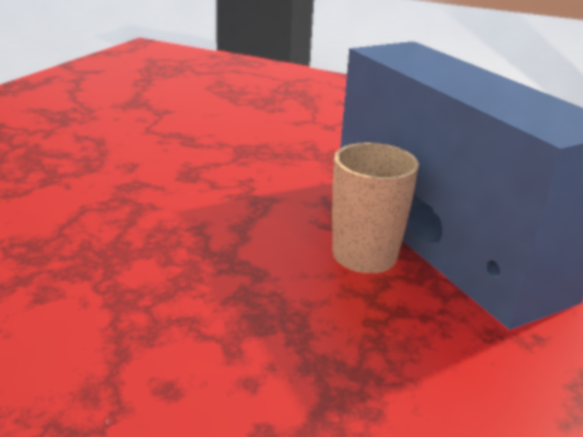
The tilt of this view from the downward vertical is 59°.
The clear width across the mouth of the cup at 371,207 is 0.053 metres.
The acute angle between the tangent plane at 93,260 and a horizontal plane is 0°.
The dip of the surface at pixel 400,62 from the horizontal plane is 1°.
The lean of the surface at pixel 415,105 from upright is 0°.
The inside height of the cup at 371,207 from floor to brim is 0.071 metres.
